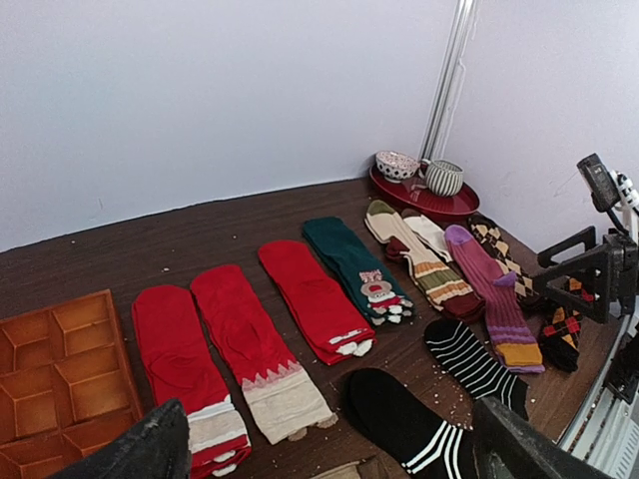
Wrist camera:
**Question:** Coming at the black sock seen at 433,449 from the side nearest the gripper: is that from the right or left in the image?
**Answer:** left

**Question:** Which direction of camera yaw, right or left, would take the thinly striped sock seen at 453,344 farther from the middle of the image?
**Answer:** left

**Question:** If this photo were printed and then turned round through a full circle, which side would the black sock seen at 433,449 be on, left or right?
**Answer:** right

